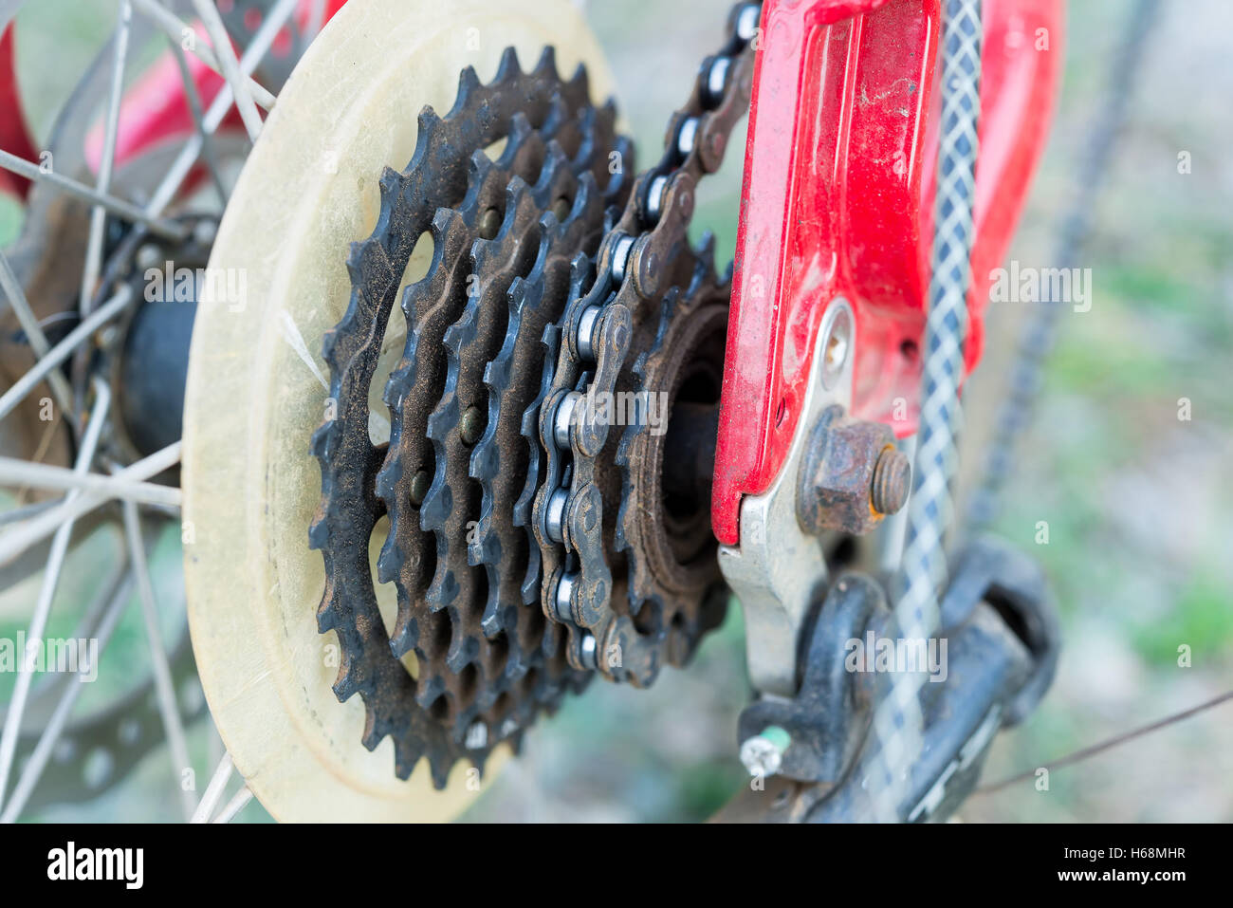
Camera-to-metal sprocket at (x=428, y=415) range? 0.238 m
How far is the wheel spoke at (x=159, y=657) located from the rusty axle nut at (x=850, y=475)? 0.127 m
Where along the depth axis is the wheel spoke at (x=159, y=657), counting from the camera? 0.295 m
